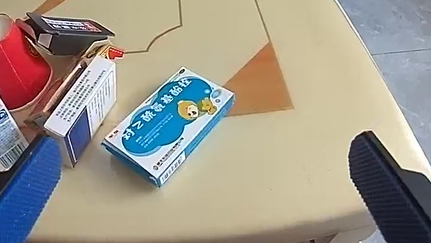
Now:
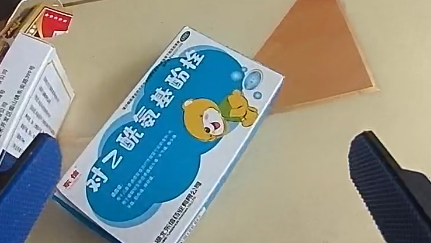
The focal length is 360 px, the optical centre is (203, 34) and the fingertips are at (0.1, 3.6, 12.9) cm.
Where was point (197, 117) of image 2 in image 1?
[184, 108]
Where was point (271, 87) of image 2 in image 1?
[226, 97]
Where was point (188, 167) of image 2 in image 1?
[178, 130]
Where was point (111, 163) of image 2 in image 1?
[137, 127]
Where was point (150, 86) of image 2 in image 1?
[161, 93]
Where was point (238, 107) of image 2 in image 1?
[206, 105]
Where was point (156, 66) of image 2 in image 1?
[165, 84]
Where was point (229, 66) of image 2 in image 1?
[204, 86]
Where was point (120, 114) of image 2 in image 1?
[143, 105]
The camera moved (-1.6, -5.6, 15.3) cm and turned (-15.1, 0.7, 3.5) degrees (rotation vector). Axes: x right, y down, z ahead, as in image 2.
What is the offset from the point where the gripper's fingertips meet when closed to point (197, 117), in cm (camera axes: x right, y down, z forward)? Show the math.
Same point in image 1: (184, 108)
Lens distortion: small
With the camera's turn undone = (184, 108) rotated by (15.1, -0.7, -3.5) degrees = (182, 13)
Parallax in y = 13 − 117 = -104 px
Pixels from centre = 13 − 34 = -21 px
Depth = (focal length × move down − pixels from centre × move ahead) / parallax = (360 × (-5.6) − (-21) × 15.3) / (-104) = (-2016 − (-321.3)) / (-104) = -1694.7 / (-104) = 16.3 cm
Right of the camera = (x − centre x) × depth / focal length = (197 − 203) × 16.3 / 360 = -0.3 cm
Down from the camera = (y − centre y) × depth / focal length = (117 − 34) × 16.3 / 360 = 3.8 cm
From the fingertips = (right, down, depth) − fingertips = (-0.3, 3.8, 16.3) − (0.1, 3.6, 12.9) = (-0.4, 0.2, 3.4) cm
Between the fingers? no
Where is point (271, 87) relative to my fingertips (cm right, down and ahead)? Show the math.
Same point in image 1: (226, 97)
Lens distortion: small
With the camera's turn undone = (226, 97) rotated by (15.1, -0.7, -3.5) degrees = (222, 0)
Parallax in y = 0 − 87 = -87 px
Pixels from centre = 0 − 34 = -34 px
Depth = (focal length × move down − pixels from centre × move ahead) / parallax = (360 × (-5.6) − (-34) × 15.3) / (-87) = (-2016 − (-520.2)) / (-87) = -1495.8 / (-87) = 17.2 cm
Right of the camera = (x − centre x) × depth / focal length = (271 − 203) × 17.2 / 360 = 3.2 cm
Down from the camera = (y − centre y) × depth / focal length = (87 − 34) × 17.2 / 360 = 2.5 cm
From the fingertips = (right, down, depth) − fingertips = (3.2, 2.5, 17.2) − (0.1, 3.6, 12.9) = (3.1, -1.1, 4.3) cm
Between the fingers? no
